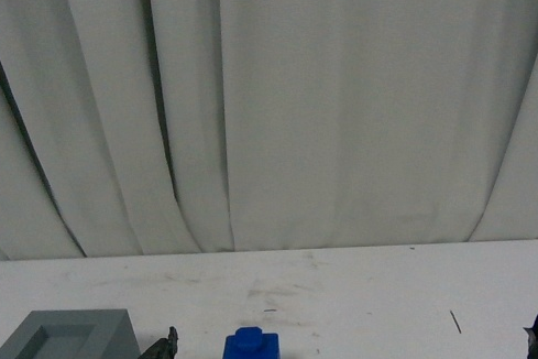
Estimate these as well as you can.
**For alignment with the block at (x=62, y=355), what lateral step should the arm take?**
About 21.0 cm to the left, I think.

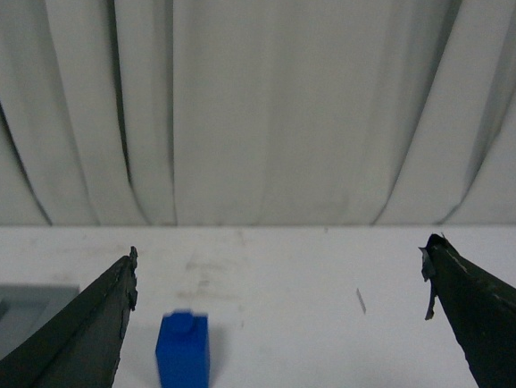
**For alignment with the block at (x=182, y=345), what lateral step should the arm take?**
About 5.8 cm to the left, I think.

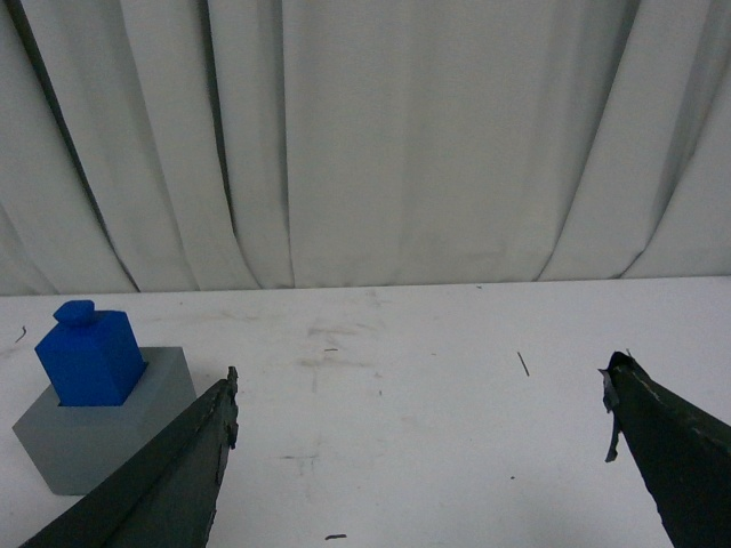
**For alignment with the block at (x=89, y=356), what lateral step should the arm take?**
About 20.1 cm to the left, I think.

